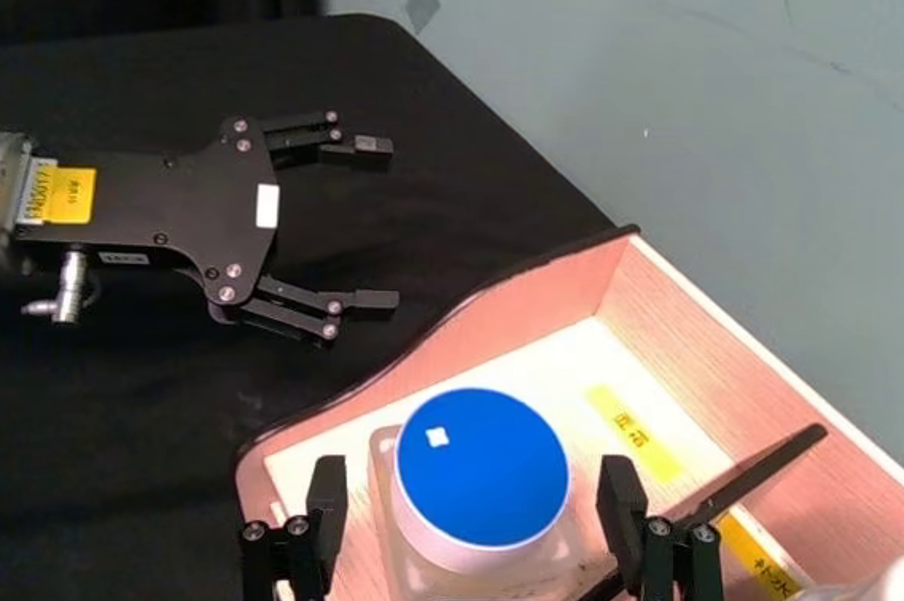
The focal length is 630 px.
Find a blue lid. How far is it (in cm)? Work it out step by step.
Position in the image: (483, 466)
Opposite edges: (397, 467), (567, 467)
Size in the image = 567 - 397 = 170 px
Actual size ≈ 5.1 cm
Depth = focal length × actual size / size in the image = 630 × 5.1 / 170 = 18.9 cm
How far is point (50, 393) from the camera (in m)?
0.340
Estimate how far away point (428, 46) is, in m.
0.709
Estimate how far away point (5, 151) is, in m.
0.233
